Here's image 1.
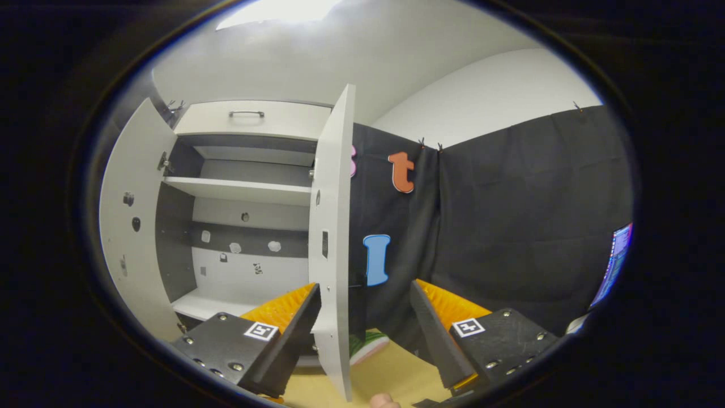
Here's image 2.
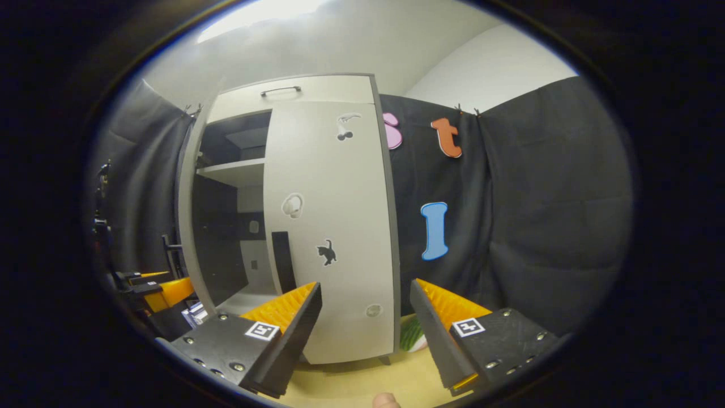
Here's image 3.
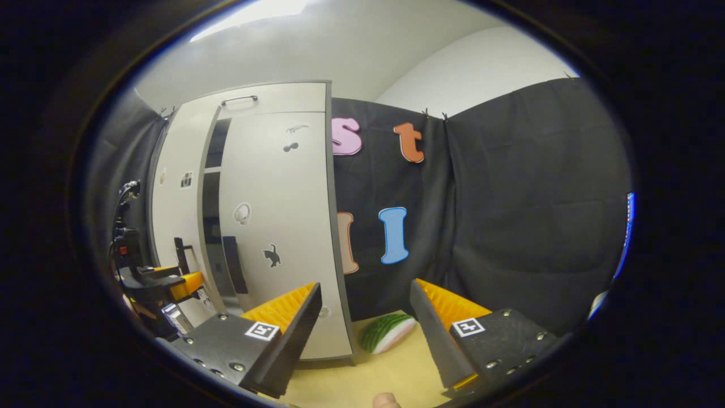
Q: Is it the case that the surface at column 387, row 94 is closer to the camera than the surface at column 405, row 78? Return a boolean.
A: false
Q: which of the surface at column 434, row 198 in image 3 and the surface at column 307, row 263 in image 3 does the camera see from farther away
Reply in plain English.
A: The surface at column 434, row 198 in image 3 is more distant.
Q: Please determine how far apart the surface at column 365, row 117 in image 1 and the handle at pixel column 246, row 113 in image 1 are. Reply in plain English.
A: Just about 1929 mm.
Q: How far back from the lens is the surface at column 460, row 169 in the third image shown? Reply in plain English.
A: Looks like 990 mm.
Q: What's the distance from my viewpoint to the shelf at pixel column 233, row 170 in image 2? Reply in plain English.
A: Estimated at 381 mm.
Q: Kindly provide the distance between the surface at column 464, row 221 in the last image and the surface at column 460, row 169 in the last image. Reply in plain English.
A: The distance is about 365 mm.
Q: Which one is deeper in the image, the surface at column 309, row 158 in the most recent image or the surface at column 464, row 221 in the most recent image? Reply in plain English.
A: The surface at column 464, row 221 in the most recent image is deeper.
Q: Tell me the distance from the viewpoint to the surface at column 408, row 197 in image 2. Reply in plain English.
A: Looks like 835 mm.
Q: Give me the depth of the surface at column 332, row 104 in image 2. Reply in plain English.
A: I'd estimate 403 mm.
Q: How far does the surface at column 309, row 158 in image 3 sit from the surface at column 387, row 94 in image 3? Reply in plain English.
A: It's about 1869 mm.
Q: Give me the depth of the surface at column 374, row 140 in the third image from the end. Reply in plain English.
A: Somewhere near 1024 mm.
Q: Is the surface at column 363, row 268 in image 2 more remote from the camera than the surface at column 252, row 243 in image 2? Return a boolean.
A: false
